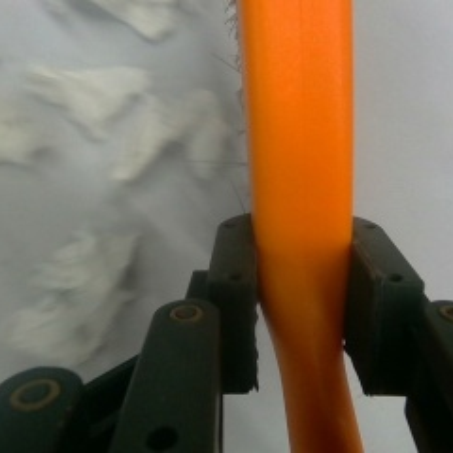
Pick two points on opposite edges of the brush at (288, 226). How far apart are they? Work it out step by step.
Real span ≈ 2.2 cm
Endpoints: (253, 227), (351, 225)
Span in pixels = sqrt((351 - 253)^2 + (227 - 225)^2) = 98 px
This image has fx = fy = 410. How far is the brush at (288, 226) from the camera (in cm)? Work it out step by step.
Distance from the camera = focal length * real span / span in pixels = 410 * 2.2 / 98 = 9.2 cm
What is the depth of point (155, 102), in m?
0.167
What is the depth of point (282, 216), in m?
0.087
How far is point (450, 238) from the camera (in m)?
0.185
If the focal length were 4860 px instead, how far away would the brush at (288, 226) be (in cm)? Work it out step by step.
Distance from the camera = focal length * real span / span in pixels = 4860 * 2.2 / 98 = 109.1 cm
